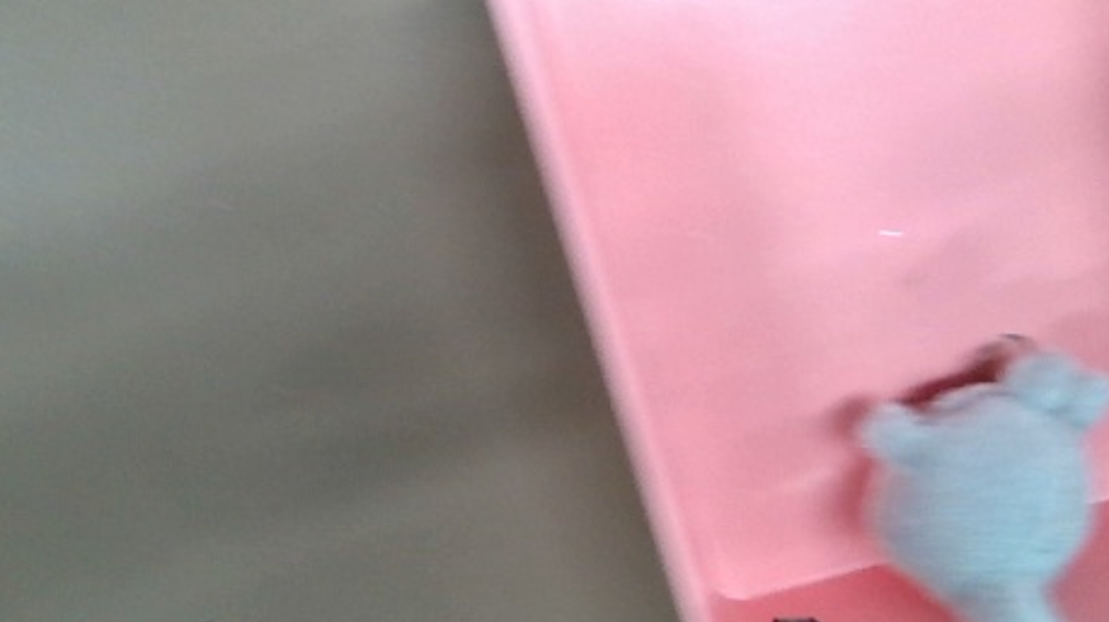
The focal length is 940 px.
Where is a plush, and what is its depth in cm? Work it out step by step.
Position in the image: (984, 516)
Edges: (875, 484), (1092, 522)
Size in pixels = √((1092 − 875)² + (522 − 484)²) = 220 px
Real size ≈ 8.3 cm
Depth = focal length × real size / size in pixels = 940 × 8.3 / 220 = 35.5 cm
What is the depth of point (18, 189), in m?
0.374
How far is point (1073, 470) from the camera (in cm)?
36.0
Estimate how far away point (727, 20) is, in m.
0.358
